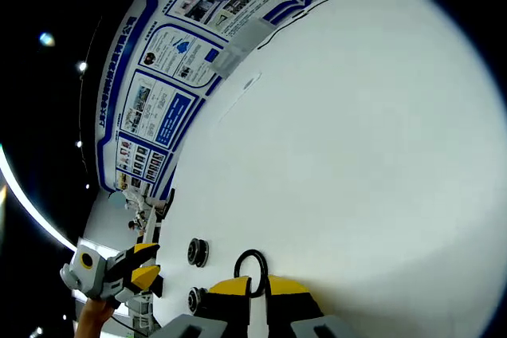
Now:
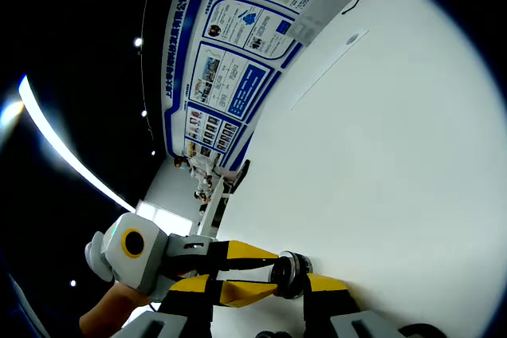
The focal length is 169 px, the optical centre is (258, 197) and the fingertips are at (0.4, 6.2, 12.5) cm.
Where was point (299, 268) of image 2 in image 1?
[200, 247]
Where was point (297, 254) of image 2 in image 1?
[201, 240]
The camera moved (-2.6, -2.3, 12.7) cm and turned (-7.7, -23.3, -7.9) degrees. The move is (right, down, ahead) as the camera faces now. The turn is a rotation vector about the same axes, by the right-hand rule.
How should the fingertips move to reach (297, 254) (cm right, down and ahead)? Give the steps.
Same point in image 1: (201, 240)
Lens distortion: small
Corrected for the turn = (201, 240) rotated by (7.7, 23.3, 7.9) degrees = (269, 212)
Disparity in y = 212 - 254 = -42 px
Pixels from centre = 212 - 197 = 15 px
Depth = (focal length * move down - pixels from centre * move ahead) / disparity = (169 * (-2.3) - 15 * 12.7) / (-42) = (-388.7 - 190.5) / (-42) = -579.2 / (-42) = 13.8 cm
Right of the camera ~ 3.4 cm
Down from the camera ~ 5.0 cm
Offset = (right, down, depth) - fingertips = (3.4, 5.0, 13.8) - (0.4, 6.2, 12.5) = (3.0, -1.2, 1.3) cm
If I closed now, would that point be between the fingertips? maybe
